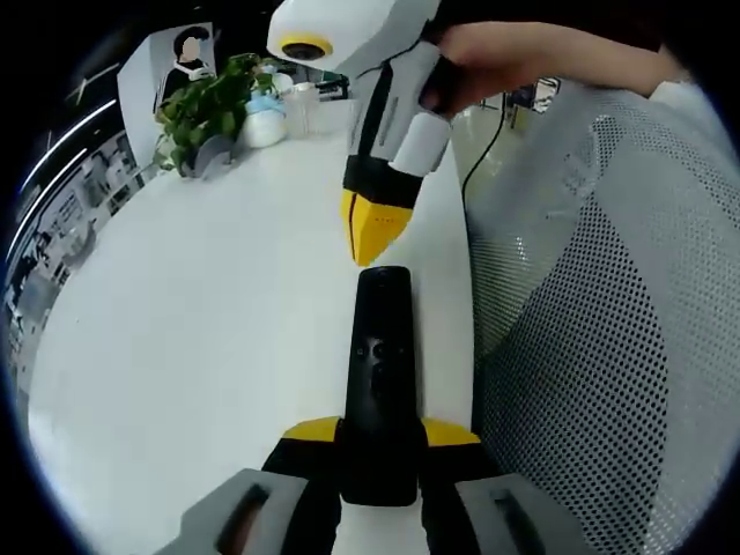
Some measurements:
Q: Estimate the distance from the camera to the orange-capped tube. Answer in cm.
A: I don't see an orange-capped tube.
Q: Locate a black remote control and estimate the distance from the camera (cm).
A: <380, 359>, 11.9 cm
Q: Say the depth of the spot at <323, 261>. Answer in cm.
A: It's about 20.7 cm away.
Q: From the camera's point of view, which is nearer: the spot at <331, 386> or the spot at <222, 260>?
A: The spot at <331, 386> is closest.
